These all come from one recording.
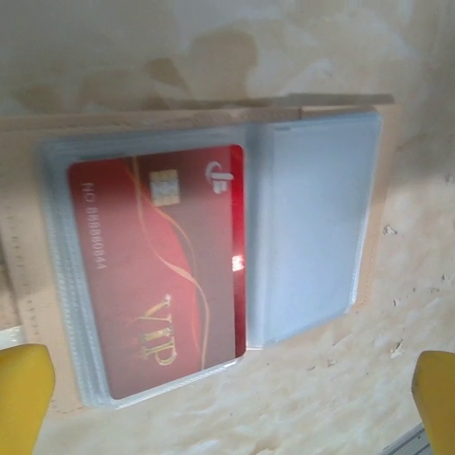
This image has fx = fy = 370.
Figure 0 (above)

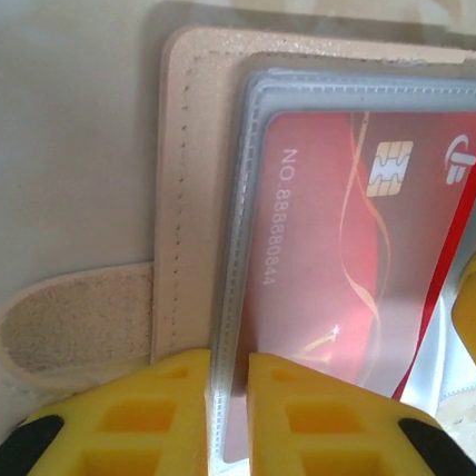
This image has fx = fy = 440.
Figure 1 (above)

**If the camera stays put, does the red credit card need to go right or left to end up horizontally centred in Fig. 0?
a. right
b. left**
a. right

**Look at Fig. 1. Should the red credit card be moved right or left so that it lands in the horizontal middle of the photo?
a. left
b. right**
a. left

